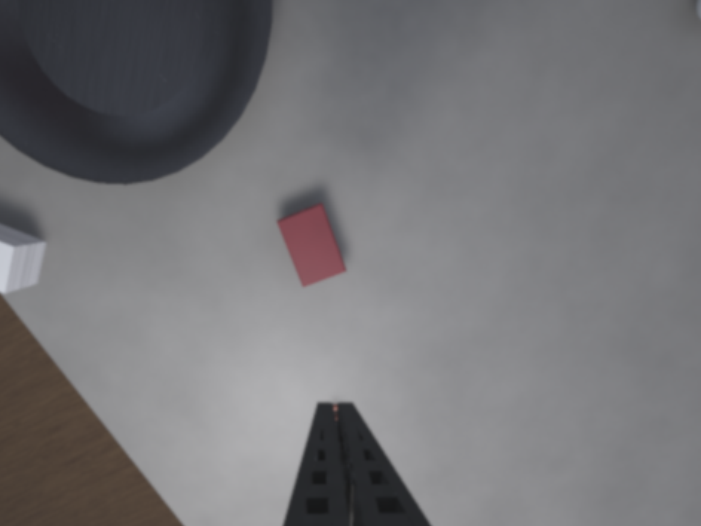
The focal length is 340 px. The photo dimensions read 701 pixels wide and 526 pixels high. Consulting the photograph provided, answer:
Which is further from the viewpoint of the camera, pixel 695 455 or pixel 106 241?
pixel 695 455

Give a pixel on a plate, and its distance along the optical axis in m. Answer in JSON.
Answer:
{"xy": [100, 40], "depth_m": 0.180}

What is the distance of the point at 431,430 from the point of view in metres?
0.252

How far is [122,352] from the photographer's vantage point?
21.4 cm

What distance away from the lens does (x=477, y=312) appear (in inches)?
9.43

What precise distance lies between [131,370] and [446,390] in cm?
22.3

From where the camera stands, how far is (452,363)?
0.244 m

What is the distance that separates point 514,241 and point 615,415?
0.154 meters

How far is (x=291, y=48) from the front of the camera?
198mm

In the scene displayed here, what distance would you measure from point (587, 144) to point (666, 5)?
75 millimetres

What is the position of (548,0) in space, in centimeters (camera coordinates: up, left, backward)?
(13.8, -10.3, -21.1)

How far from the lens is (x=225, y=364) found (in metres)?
0.225

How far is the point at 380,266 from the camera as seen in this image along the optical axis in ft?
0.741

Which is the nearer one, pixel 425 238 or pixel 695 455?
pixel 425 238

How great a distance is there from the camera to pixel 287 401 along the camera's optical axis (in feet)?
0.771

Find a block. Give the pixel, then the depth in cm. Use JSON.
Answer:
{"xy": [312, 244], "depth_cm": 20.3}

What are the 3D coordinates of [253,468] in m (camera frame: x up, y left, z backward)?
(-0.158, 0.074, -0.242)

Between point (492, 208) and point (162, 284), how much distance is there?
0.214 m
